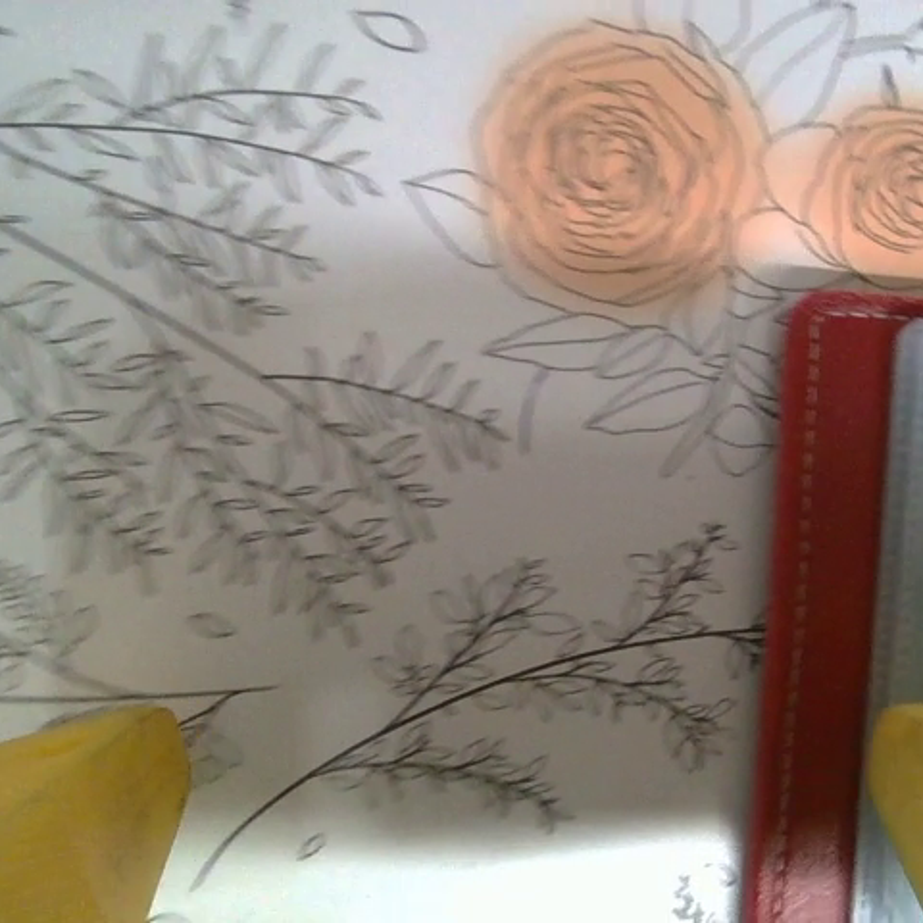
The red card holder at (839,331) lies ahead of the gripper tips, along the gripper axis, by 0.03 metres.
For the fingers to point right at the red card holder, the wrist-cam view says move up.
Compared with the jaws, the red card holder is off to the right.
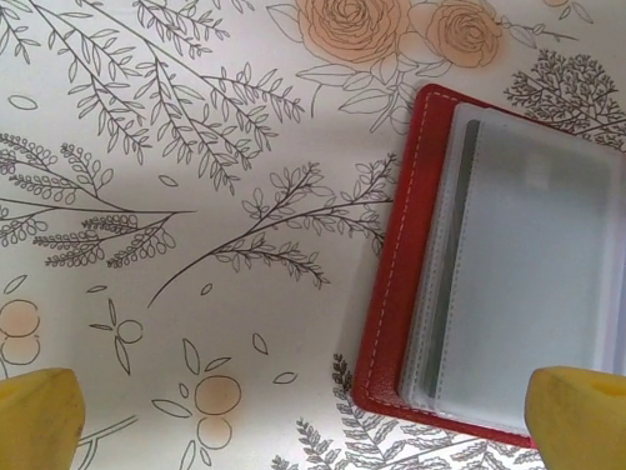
The red card holder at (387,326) lies ahead of the gripper tips, along the gripper axis, by 0.05 metres.
Compared with the jaws, the red card holder is off to the right.
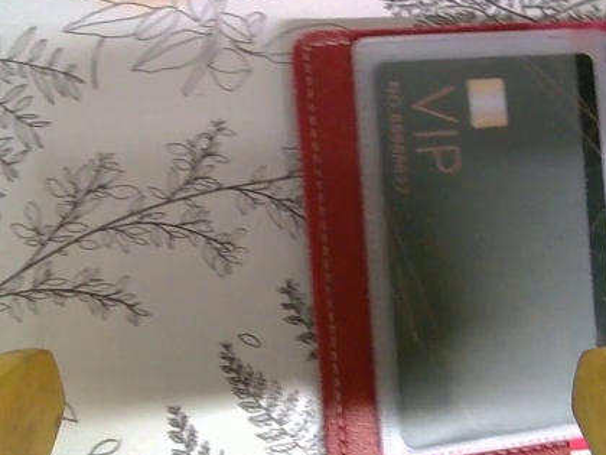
The card holder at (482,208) lies ahead of the gripper tips, along the gripper axis, by 0.04 metres.
Compared with the jaws, the card holder is off to the right.
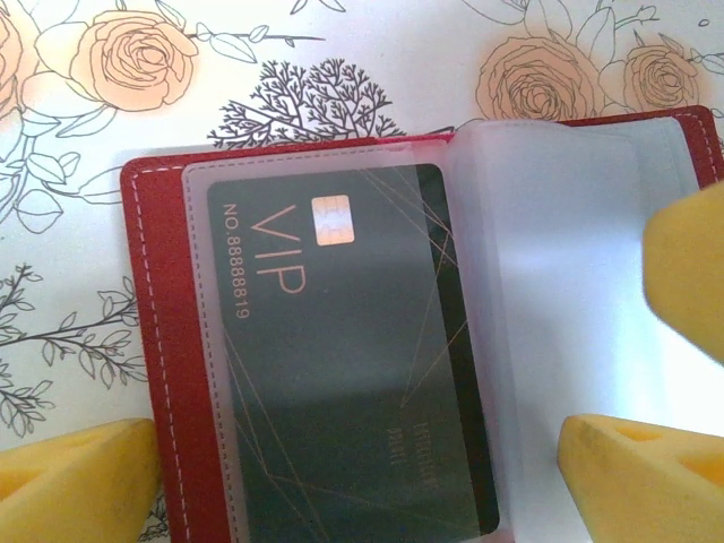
The red cover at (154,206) lies ahead of the gripper tips, along the gripper axis, by 0.02 metres.
Compared with the jaws, the red cover is off to the left.
